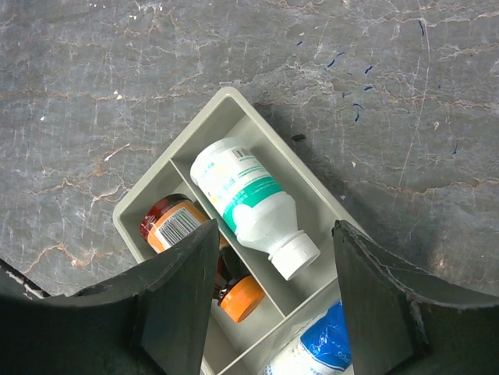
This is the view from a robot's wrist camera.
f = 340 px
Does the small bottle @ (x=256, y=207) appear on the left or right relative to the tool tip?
left

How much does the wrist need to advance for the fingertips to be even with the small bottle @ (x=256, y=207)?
41 mm

